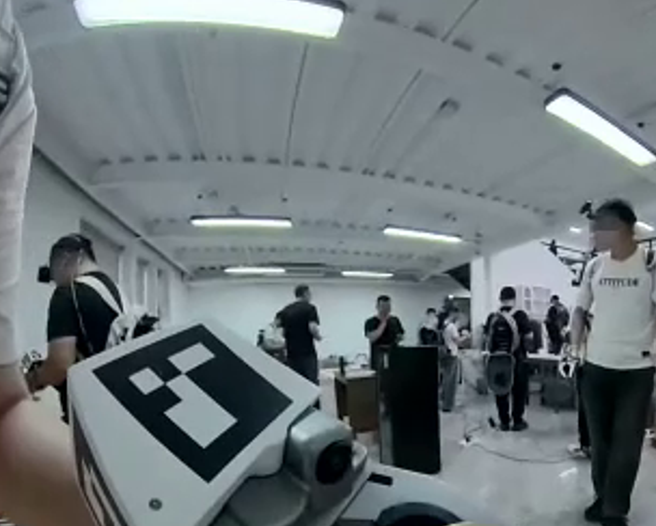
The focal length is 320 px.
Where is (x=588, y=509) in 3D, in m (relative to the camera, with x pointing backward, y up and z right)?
(-1.059, -1.368, 1.393)

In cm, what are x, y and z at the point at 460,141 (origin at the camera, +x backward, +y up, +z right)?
(-293.1, 118.4, 111.8)

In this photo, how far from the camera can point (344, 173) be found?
12.317 feet

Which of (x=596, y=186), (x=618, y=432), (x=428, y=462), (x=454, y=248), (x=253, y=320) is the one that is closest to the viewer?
(x=618, y=432)

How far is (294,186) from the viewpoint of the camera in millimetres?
4149

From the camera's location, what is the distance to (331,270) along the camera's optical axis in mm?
6293

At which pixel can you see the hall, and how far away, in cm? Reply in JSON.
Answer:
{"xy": [620, 365], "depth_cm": 108.7}

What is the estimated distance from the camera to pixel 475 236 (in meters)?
5.044

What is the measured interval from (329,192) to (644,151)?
3.343 m

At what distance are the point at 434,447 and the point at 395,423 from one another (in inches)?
15.58

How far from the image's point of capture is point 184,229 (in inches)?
213.47

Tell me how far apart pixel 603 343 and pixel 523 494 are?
1.223 metres

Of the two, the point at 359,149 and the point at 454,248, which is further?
the point at 454,248

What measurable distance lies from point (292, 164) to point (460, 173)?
1771 mm

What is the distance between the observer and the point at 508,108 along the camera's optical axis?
7.638 feet

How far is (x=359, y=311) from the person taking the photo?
599.3 centimetres

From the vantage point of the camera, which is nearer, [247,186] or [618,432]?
[618,432]

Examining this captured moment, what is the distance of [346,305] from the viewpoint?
239.60 inches
